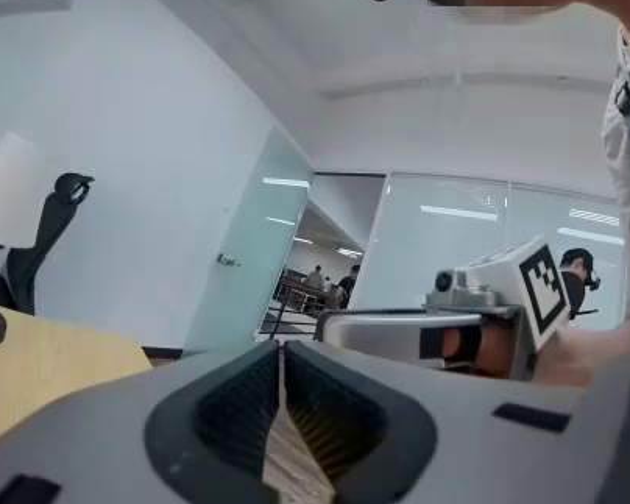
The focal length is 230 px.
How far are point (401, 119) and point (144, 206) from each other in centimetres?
256.0

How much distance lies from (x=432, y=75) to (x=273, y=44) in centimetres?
166.3

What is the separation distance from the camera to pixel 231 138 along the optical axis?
67.19 inches

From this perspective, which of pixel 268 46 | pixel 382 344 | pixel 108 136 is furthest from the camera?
pixel 268 46

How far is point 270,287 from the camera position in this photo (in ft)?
8.14

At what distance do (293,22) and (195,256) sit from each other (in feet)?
8.15

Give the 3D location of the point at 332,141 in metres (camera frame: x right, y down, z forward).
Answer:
(0.240, -1.296, 2.602)

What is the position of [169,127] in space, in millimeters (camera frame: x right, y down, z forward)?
(-979, -851, 1270)

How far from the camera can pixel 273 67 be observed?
2034mm

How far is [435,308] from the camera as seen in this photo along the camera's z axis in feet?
0.64

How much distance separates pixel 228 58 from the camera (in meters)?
1.57

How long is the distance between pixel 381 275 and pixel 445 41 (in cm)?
223.4

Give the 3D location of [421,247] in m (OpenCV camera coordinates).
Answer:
(0.886, -0.028, 1.917)

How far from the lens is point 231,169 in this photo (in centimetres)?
178.3

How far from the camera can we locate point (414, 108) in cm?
221.9

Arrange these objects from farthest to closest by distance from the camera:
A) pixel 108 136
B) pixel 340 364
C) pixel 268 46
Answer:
pixel 268 46, pixel 108 136, pixel 340 364

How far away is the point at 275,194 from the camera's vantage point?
7.361ft

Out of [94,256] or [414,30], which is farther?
[414,30]

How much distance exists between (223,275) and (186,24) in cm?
213.6

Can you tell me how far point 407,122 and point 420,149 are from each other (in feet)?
1.22

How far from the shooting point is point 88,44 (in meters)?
0.66

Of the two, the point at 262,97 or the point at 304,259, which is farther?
the point at 304,259

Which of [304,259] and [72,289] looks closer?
[72,289]
